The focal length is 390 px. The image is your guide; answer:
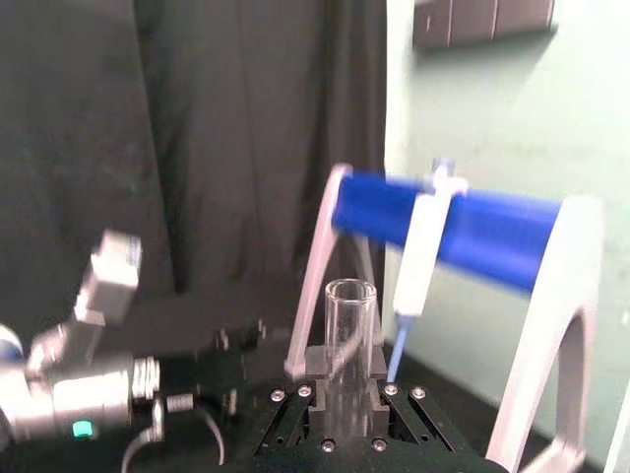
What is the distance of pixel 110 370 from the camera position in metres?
0.321

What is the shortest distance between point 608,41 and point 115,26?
2.371 ft

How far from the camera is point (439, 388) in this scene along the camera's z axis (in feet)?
1.675

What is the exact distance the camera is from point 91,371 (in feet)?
1.032

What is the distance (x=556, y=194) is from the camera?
2.107 feet

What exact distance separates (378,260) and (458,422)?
0.502m

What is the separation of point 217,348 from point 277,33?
0.604m

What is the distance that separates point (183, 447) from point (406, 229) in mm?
328

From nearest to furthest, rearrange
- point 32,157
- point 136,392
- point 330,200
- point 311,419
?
point 311,419 → point 136,392 → point 330,200 → point 32,157

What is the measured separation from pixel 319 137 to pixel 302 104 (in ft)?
0.251

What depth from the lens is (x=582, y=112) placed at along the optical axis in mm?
590

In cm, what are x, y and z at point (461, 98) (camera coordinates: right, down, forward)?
(28.2, -26.8, 74.2)

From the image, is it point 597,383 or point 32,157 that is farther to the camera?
point 597,383

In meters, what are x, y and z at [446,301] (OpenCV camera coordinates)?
(0.297, 0.144, 0.872)

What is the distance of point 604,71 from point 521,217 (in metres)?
0.430

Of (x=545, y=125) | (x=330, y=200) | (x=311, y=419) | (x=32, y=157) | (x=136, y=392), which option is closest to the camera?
(x=311, y=419)

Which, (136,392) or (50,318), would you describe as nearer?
(136,392)

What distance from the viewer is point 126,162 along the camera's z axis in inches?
25.27

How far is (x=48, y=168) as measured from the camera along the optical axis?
59.1 centimetres

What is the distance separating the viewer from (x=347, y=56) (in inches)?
31.13

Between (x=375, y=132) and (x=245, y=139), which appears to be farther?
(x=375, y=132)

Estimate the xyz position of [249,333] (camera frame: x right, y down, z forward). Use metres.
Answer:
(-0.068, 0.101, 0.404)

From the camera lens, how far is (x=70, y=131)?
1.940ft
